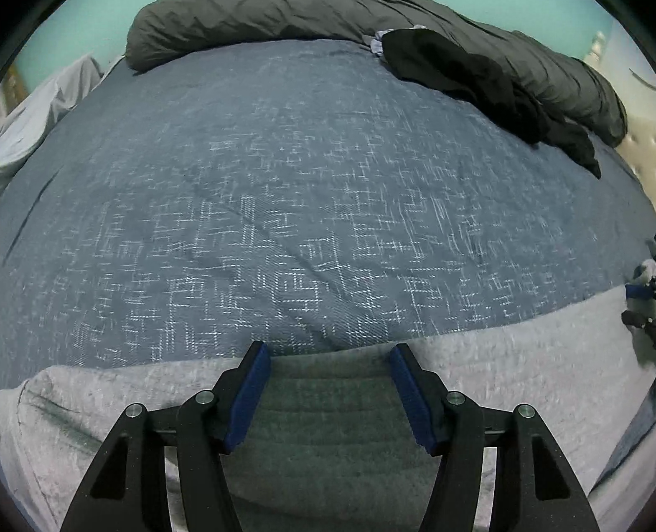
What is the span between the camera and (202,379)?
106 millimetres

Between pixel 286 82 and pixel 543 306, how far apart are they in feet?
1.241

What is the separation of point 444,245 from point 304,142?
0.467 feet

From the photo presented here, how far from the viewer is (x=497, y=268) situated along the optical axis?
0.156 meters

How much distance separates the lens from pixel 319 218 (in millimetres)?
164

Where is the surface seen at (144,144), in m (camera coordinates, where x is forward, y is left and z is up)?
(0.209, 0.203, 0.138)

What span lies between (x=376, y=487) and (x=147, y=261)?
0.185 metres

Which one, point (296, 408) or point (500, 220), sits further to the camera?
point (500, 220)

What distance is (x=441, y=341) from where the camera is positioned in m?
0.124

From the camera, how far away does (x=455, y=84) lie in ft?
1.023

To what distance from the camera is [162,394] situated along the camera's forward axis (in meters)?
0.099

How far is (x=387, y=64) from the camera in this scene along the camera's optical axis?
0.362 metres

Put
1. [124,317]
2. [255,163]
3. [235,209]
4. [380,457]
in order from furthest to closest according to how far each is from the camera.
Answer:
[255,163]
[235,209]
[124,317]
[380,457]

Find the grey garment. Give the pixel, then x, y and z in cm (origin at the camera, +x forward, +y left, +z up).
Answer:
[516, 369], at (11.5, -11.4, -6.0)

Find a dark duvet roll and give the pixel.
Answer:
[261,22]

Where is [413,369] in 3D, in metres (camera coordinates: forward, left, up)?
(0.089, -0.033, -0.039)

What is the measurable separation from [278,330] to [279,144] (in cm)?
16.0

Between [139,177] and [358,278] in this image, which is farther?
[139,177]

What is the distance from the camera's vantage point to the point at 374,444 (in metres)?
0.097
